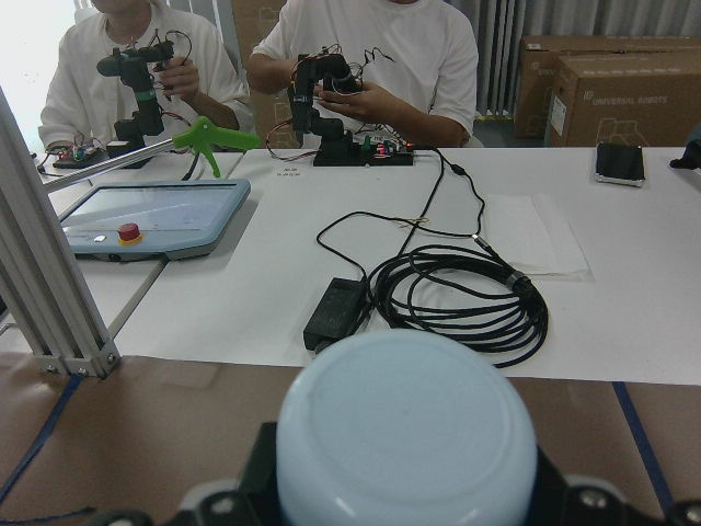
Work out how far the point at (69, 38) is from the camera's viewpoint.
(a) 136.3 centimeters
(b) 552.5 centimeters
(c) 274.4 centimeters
(a) 136.3 centimeters

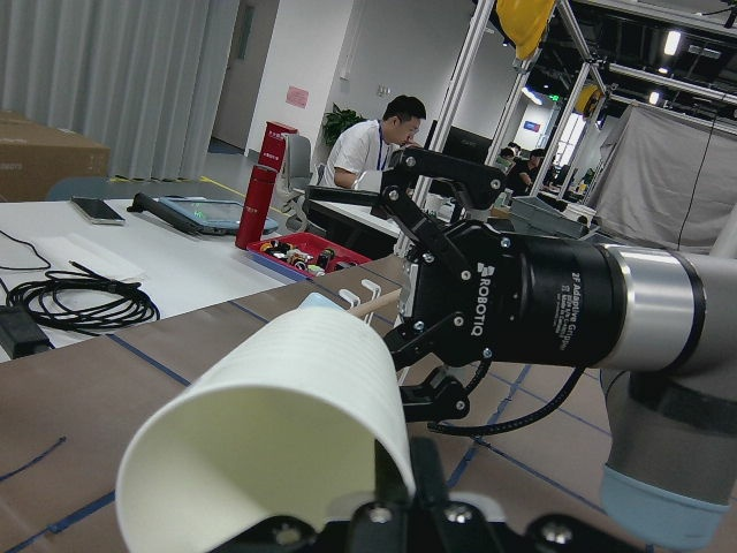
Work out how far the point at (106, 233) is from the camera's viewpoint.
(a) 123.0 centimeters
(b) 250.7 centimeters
(a) 123.0 centimeters

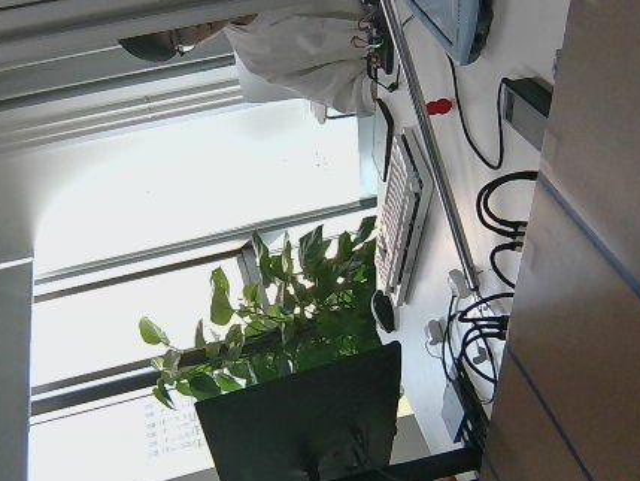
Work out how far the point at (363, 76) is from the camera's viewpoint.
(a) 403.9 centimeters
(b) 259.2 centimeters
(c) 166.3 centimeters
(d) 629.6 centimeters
(c) 166.3 centimeters

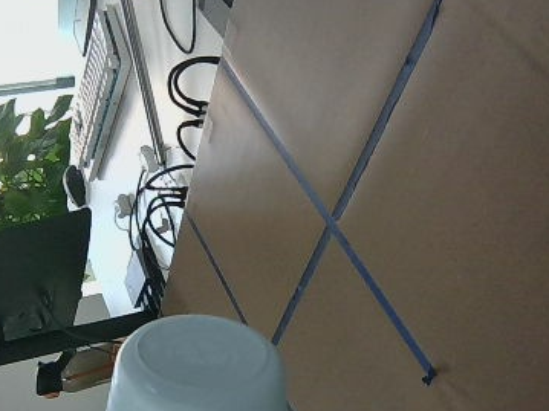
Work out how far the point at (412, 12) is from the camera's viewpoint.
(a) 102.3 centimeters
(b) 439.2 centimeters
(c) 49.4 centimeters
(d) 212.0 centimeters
(c) 49.4 centimeters

